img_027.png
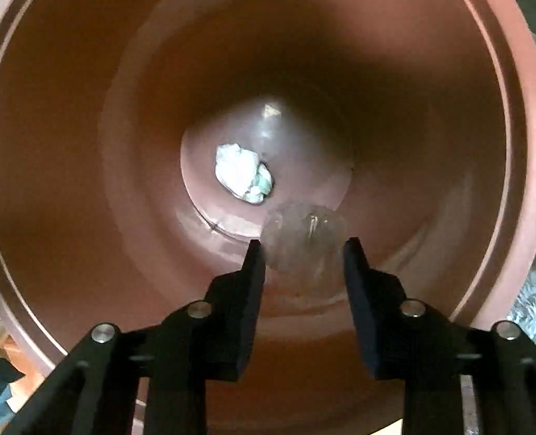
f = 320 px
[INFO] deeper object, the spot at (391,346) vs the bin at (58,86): the bin at (58,86)
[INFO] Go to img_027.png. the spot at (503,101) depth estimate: 9 centimetres
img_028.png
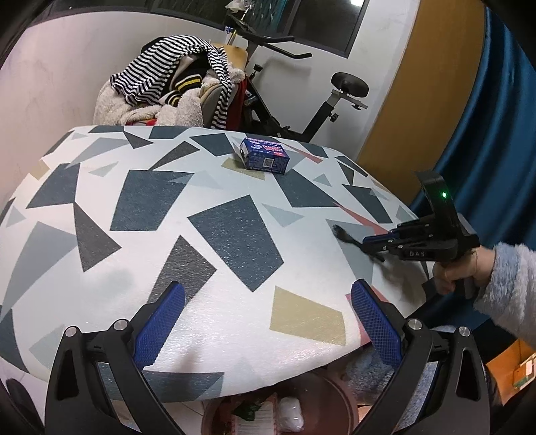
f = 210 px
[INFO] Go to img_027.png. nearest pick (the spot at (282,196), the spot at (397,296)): the spot at (397,296)
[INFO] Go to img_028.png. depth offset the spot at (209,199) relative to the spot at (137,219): 7 centimetres
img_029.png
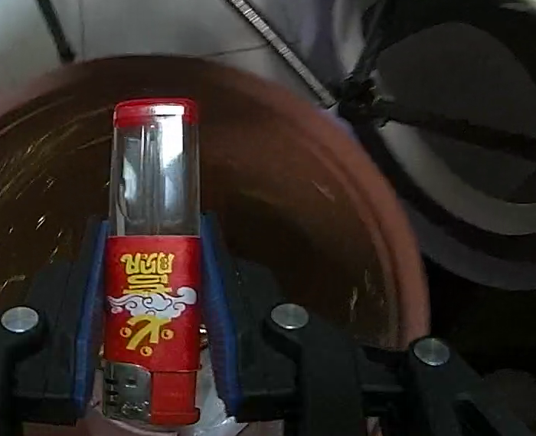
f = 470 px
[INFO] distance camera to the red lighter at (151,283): 11 centimetres
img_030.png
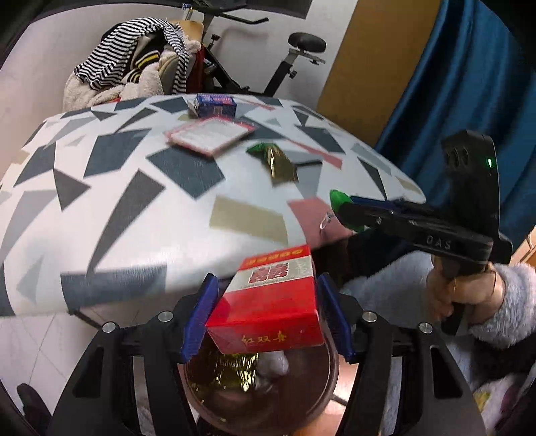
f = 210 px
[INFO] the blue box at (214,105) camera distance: 38 centimetres
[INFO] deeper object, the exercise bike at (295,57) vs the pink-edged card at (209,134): the exercise bike
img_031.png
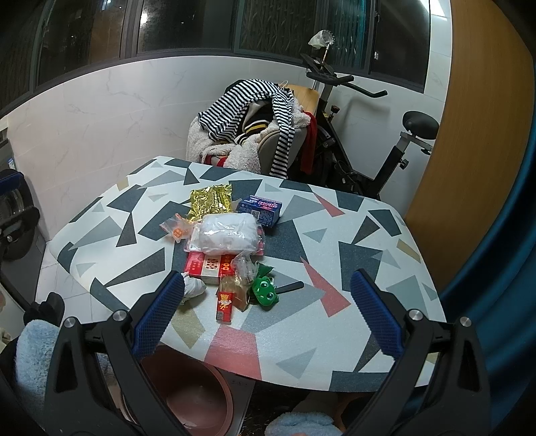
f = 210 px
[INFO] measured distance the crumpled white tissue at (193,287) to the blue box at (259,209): 22 centimetres
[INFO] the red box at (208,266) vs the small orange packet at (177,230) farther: the small orange packet
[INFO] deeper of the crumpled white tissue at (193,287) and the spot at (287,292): the spot at (287,292)
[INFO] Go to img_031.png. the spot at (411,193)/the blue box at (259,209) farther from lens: the spot at (411,193)
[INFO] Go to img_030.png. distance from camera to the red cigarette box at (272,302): 10 centimetres
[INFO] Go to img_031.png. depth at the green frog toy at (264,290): 31 centimetres
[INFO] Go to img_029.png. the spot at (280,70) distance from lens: 62 centimetres
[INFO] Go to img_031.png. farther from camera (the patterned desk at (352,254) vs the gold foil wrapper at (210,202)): the gold foil wrapper
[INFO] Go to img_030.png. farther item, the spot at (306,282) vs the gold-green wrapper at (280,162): the gold-green wrapper at (280,162)
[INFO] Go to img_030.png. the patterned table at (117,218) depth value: 18 centimetres
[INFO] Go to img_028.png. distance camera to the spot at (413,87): 47 centimetres
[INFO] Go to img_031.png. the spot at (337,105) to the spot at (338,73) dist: 30 centimetres
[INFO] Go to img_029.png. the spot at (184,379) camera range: 11 centimetres
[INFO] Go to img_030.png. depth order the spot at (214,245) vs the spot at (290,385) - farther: the spot at (290,385)
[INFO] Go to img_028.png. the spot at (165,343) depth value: 14 centimetres
